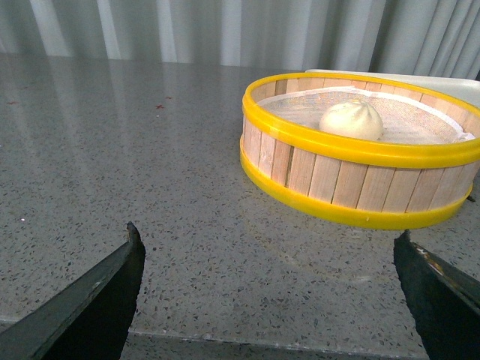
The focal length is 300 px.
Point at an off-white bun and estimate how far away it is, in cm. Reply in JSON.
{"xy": [354, 118], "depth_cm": 26.7}
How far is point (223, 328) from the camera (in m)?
0.150
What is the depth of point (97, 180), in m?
0.264
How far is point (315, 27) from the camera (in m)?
0.679
